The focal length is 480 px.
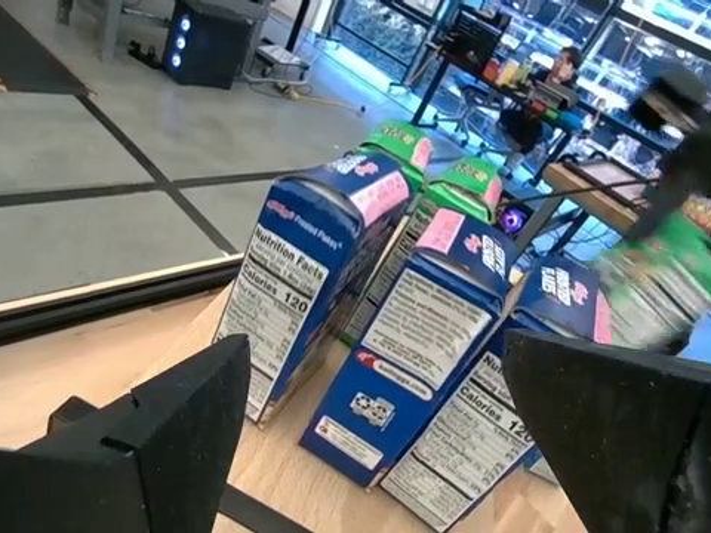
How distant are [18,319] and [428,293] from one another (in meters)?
0.334

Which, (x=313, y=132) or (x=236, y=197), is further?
(x=313, y=132)

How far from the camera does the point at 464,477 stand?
21.5 centimetres

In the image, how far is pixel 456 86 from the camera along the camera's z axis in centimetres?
333.5

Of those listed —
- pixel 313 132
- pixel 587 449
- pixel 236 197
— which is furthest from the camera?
pixel 313 132

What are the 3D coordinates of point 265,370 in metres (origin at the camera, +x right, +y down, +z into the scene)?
(-0.043, 0.049, 0.225)

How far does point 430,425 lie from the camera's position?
0.697 feet

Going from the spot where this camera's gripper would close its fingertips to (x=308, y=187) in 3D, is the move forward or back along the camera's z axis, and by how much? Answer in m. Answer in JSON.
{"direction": "forward", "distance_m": 0.078}

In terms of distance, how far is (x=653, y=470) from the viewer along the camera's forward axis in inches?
2.47

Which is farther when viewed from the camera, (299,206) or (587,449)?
(299,206)

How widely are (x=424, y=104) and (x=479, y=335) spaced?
341.0 cm

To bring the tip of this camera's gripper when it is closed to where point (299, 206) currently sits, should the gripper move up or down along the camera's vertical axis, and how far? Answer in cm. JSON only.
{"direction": "up", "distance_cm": 4.4}

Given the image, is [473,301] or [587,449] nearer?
[587,449]

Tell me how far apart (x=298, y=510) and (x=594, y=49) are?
3661mm

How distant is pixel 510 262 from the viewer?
8.29 inches

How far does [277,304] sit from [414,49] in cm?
354.1

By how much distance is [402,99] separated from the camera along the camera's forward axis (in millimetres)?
3546

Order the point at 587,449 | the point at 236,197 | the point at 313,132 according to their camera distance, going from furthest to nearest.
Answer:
1. the point at 313,132
2. the point at 236,197
3. the point at 587,449

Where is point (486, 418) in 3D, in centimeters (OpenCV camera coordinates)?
(5.4, 6.3, 20.0)

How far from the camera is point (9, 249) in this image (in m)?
1.261

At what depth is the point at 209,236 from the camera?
65.58 inches

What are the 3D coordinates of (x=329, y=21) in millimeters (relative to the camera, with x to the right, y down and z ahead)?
(-192, -1774, 3464)

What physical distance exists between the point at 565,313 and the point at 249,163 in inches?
82.19

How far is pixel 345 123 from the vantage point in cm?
305.5

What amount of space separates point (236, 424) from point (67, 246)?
4.930ft

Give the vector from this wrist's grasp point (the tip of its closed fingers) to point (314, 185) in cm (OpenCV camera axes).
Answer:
(-2.1, -5.1, 7.8)

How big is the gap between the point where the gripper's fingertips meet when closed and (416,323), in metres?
0.087
